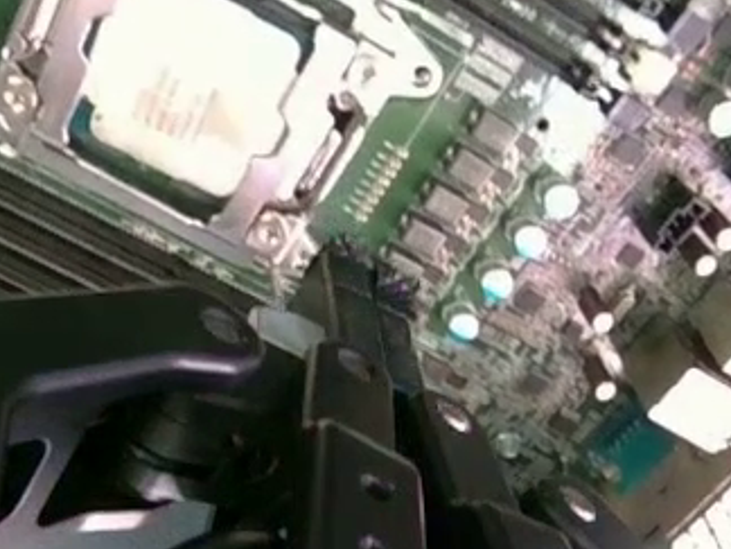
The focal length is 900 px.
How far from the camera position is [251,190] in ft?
0.727

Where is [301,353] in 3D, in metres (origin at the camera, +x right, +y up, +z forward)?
(-0.009, -0.011, 0.124)

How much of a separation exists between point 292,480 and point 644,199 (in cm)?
16.7

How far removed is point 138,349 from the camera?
0.097 metres

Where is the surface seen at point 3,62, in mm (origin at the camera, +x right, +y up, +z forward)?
(-85, 50, 209)

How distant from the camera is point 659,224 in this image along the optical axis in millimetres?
234

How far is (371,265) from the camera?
0.164 m

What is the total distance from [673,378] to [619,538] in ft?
0.402

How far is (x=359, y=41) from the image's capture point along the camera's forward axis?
21.0cm

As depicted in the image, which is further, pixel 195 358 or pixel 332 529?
pixel 195 358

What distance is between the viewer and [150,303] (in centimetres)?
10.6

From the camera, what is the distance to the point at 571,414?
26.3 centimetres

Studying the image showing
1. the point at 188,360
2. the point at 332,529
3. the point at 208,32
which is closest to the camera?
the point at 332,529

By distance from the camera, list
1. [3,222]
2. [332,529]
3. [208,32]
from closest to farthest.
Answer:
[332,529] < [208,32] < [3,222]

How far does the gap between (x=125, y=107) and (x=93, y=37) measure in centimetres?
1.7

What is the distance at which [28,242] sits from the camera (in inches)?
9.08

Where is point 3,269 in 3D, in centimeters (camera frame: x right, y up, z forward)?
(-9.7, 0.1, 23.4)

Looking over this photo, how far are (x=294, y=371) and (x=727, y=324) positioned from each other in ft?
0.496

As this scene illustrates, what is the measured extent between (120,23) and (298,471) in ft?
0.473

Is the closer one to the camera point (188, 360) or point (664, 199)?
point (188, 360)

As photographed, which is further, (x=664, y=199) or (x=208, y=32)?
(x=664, y=199)

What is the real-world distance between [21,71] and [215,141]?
0.048 metres

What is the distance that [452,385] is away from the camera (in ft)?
0.844
